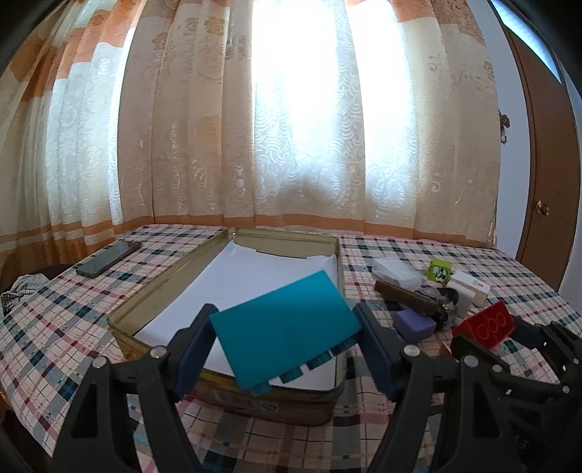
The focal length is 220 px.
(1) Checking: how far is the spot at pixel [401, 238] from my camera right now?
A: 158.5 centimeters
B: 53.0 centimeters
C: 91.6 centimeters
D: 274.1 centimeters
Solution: B
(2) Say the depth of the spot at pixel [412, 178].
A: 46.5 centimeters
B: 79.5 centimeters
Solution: A
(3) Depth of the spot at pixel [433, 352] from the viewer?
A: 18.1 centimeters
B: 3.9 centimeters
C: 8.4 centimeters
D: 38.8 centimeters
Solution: A
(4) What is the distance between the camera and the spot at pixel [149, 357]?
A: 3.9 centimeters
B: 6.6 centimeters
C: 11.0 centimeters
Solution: B
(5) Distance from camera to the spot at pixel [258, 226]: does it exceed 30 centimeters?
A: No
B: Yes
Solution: B
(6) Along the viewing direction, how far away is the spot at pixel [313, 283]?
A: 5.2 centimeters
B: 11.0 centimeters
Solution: B
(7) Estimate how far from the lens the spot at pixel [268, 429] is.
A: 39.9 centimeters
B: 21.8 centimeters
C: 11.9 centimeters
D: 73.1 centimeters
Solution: C
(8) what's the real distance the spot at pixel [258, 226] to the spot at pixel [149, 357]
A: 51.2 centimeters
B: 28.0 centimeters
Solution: A
